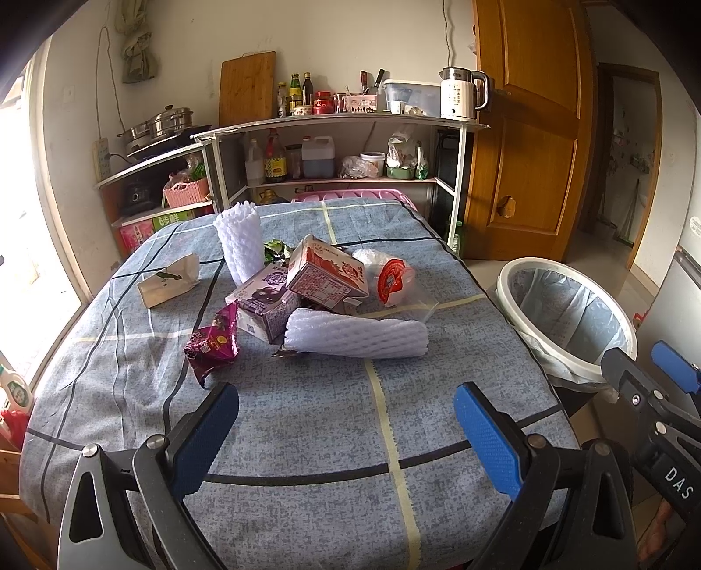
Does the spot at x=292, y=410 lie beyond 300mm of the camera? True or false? False
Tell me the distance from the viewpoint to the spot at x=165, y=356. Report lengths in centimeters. 22.6cm
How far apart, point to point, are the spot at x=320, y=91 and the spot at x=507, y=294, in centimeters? 134.3cm
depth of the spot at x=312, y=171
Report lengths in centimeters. 121.1cm
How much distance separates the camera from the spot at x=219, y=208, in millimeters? 1015mm
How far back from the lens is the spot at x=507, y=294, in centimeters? 28.7cm
